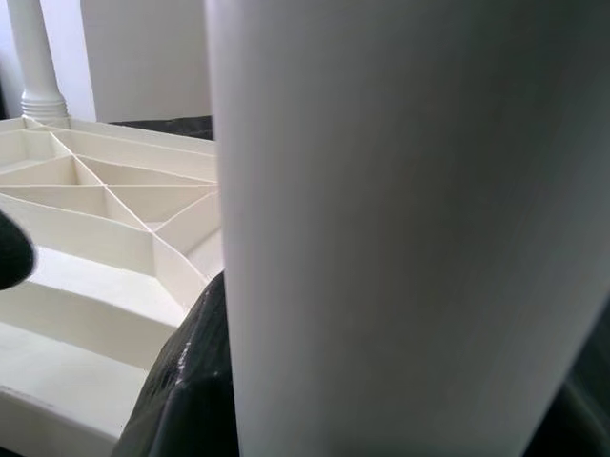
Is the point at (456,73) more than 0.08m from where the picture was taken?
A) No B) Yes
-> A
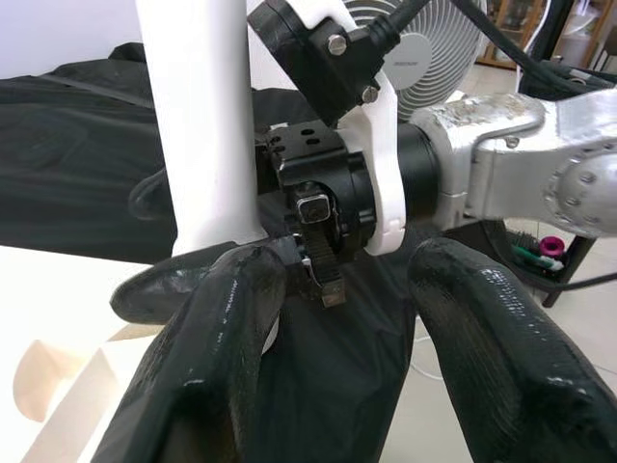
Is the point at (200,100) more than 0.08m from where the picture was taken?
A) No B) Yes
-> B
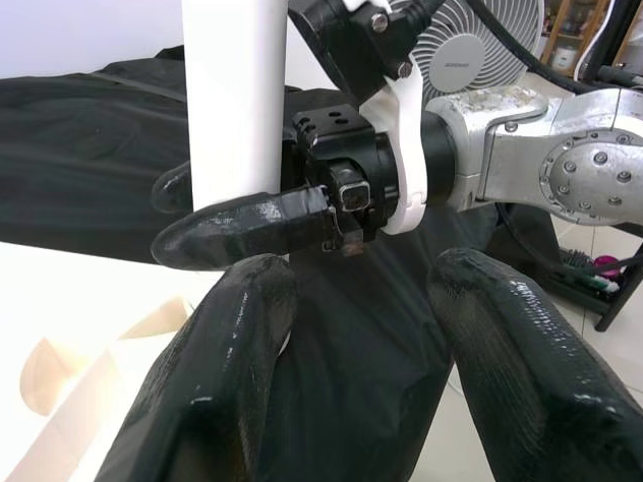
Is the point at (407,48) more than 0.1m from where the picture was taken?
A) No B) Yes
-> B
